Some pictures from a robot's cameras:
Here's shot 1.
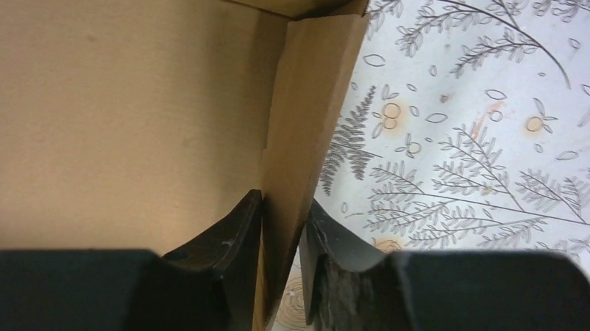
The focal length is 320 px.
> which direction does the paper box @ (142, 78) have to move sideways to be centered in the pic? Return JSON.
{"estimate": "right"}
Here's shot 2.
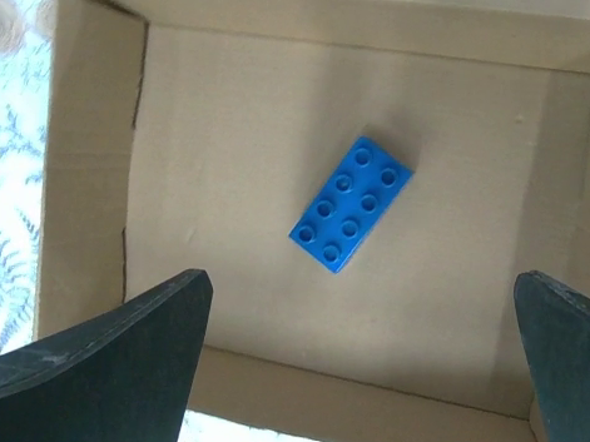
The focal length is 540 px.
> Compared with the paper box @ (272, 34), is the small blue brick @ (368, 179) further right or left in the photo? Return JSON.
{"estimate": "right"}
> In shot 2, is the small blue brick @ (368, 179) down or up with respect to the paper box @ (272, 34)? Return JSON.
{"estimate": "down"}
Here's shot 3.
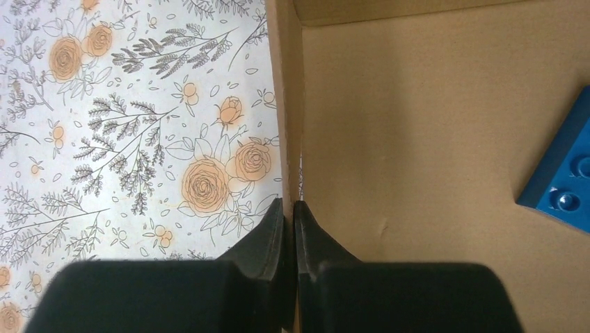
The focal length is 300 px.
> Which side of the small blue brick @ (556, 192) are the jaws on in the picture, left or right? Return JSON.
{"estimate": "left"}
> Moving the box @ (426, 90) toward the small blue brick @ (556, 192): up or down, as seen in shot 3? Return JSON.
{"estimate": "down"}
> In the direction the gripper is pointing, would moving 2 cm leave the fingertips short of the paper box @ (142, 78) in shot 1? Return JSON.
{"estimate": true}
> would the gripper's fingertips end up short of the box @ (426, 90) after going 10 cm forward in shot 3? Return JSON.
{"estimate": false}
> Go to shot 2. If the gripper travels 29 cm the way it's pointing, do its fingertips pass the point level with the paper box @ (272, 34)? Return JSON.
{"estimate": true}
